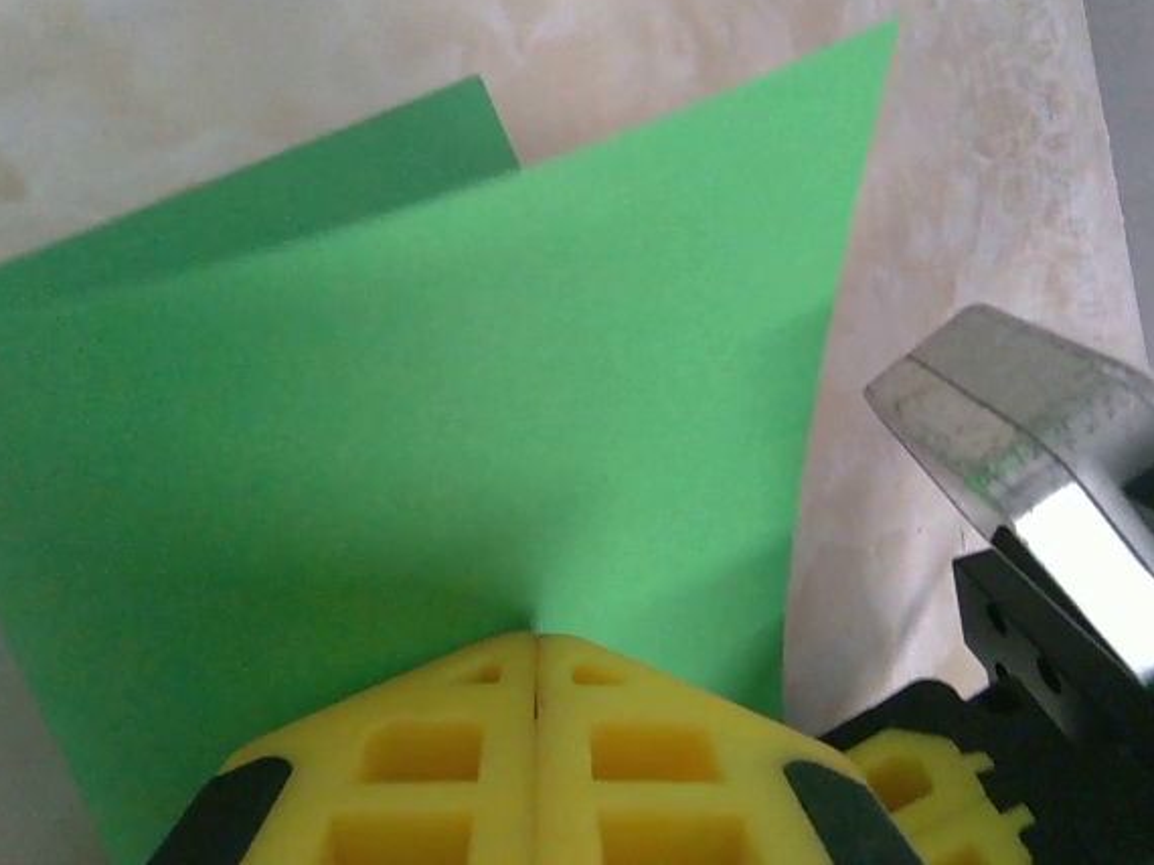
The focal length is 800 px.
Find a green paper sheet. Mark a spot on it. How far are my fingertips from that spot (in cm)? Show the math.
Where the fingertips would meet: at (536, 676), depth ≈ 9.4 cm
Green paper sheet: at (243, 485), depth ≈ 8.4 cm
Ahead = object depth − fingertip depth = 8.4 − 9.4 = -1.0 cm
Right of the fingertips ≈ -3.1 cm
Down from the fingertips ≈ -2.4 cm
Distance = √(ahead² + right² + down²) = √((-1.0)² + (-3.1)² + (-2.4)²) = 4.0 cm
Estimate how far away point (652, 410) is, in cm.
11.3
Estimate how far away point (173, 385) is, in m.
0.081
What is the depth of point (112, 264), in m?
0.086
